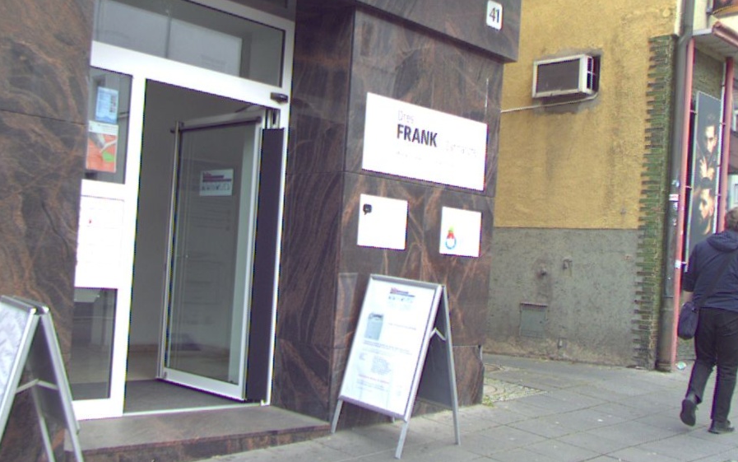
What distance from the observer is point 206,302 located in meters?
9.00

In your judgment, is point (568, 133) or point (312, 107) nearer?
point (312, 107)

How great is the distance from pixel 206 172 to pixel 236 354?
128 inches

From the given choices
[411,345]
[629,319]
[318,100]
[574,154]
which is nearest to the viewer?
[411,345]

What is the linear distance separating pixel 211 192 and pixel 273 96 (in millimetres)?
3181

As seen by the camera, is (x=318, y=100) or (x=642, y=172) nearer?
(x=318, y=100)

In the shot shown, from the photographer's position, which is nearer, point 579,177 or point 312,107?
point 312,107

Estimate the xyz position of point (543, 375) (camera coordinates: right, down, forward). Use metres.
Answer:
(1.66, 1.35, 8.11)

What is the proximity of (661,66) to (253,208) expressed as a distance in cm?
538

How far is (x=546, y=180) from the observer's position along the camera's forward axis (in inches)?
405

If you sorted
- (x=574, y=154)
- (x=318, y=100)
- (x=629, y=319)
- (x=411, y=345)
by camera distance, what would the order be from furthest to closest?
(x=574, y=154) > (x=629, y=319) > (x=318, y=100) > (x=411, y=345)

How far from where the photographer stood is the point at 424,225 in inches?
251

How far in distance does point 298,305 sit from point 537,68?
5480mm

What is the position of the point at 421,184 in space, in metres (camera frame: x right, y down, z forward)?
(0.39, -0.34, 6.35)

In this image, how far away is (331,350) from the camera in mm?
5746

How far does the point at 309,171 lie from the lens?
19.8 ft

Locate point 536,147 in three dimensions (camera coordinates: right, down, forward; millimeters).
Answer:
(2035, -985, 10410)

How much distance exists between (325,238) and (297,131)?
2.82 feet

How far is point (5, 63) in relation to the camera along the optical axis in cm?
397

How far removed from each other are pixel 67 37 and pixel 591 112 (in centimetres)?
710

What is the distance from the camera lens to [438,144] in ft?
21.3

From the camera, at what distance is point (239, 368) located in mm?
6328

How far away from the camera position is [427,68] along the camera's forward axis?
6.38 metres
